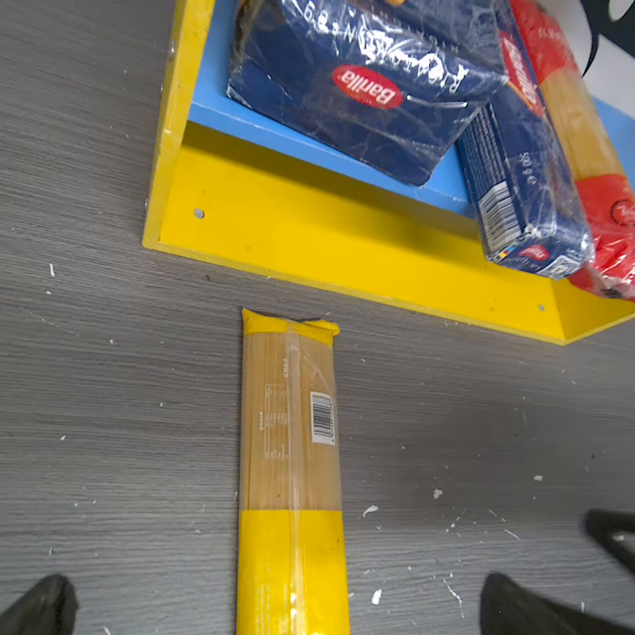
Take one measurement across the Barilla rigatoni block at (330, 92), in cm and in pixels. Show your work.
Real size ≈ 14.2 cm
Endpoints: (227, 92), (493, 92)
Apparent size = 493 − 227 = 266 px
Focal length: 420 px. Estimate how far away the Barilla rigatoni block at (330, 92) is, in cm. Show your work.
Depth = focal length × real size ÷ apparent size = 420 × 14.2 ÷ 266 = 22.4 cm
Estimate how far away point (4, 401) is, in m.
0.279
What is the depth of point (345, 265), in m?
0.415
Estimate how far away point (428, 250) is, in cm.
46.9
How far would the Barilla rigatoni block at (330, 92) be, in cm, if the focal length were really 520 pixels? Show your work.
Depth = focal length × real size ÷ apparent size = 520 × 14.2 ÷ 266 = 27.8 cm
